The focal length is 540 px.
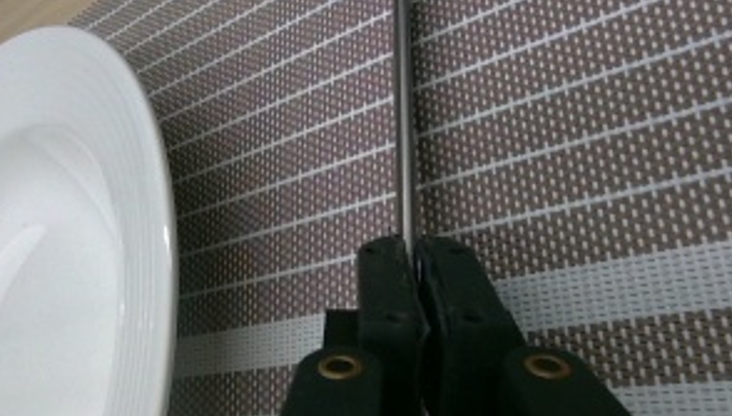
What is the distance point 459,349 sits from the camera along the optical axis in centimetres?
7.1

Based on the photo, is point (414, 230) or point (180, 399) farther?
point (180, 399)

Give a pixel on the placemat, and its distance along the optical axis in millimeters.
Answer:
[643,133], 103 millimeters

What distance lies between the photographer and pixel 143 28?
21.0 centimetres

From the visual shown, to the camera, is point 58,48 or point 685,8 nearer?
point 685,8

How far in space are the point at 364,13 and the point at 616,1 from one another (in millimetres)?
64

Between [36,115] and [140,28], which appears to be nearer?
[36,115]

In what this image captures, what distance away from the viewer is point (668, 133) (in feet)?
0.329

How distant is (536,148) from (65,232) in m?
0.157

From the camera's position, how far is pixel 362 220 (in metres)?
0.131

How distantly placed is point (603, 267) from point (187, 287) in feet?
0.367

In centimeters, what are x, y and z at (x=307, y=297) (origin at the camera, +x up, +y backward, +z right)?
(-2.2, -13.2, -1.4)

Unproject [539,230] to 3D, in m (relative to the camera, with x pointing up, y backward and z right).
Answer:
(-0.005, -0.107, 0.034)

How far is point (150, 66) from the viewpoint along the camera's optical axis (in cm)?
20.0

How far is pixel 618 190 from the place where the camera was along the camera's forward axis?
0.334 ft

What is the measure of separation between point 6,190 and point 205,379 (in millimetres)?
117

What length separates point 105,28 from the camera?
227 millimetres

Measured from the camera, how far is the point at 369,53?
14.5 cm
